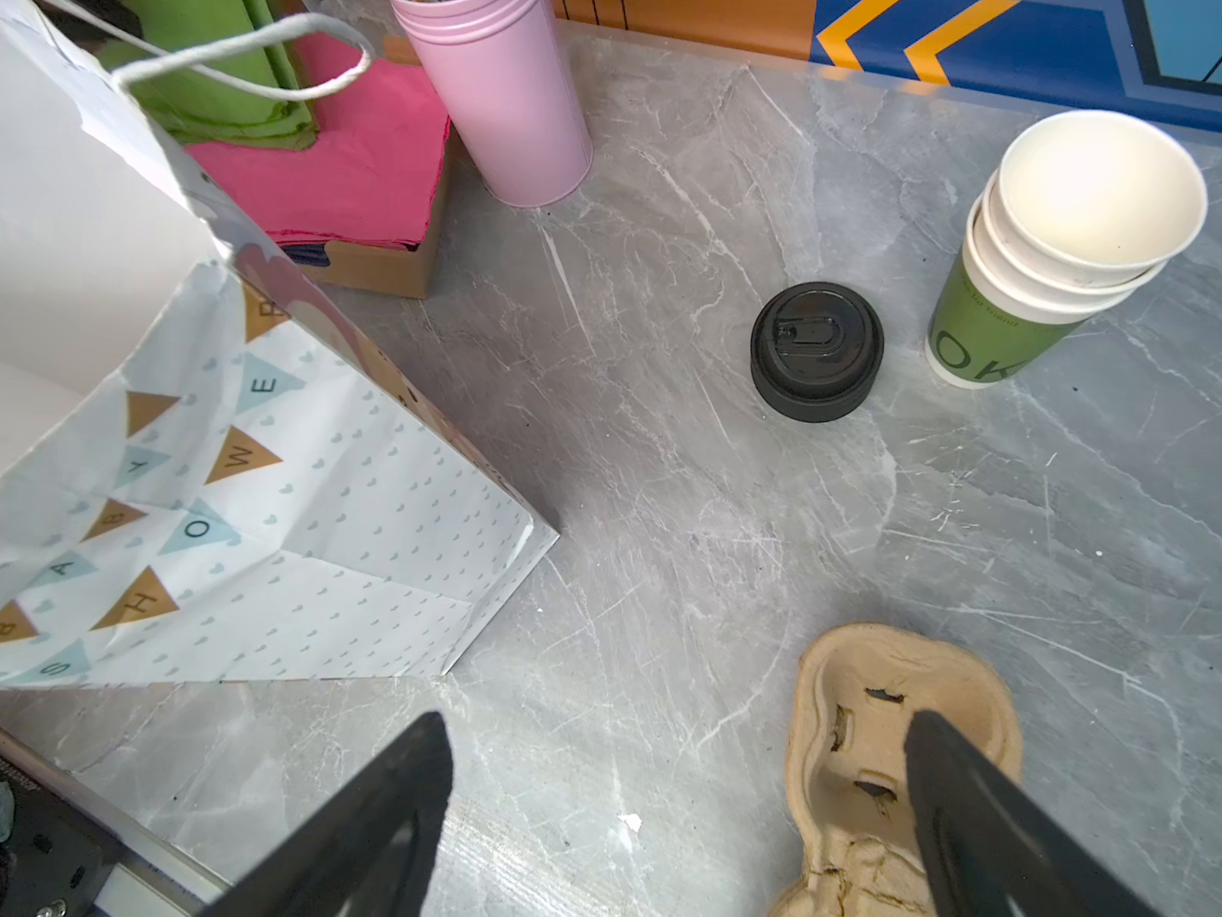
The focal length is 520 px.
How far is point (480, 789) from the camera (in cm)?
31.2
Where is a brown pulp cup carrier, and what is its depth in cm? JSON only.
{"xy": [874, 673], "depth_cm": 27.8}
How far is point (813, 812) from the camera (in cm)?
24.2
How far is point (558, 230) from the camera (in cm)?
45.1
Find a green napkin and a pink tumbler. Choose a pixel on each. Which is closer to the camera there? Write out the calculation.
Green napkin: at (252, 115), depth ≈ 44.4 cm
Pink tumbler: at (487, 45), depth ≈ 34.8 cm
Depths: 34.8 < 44.4
Closer: pink tumbler
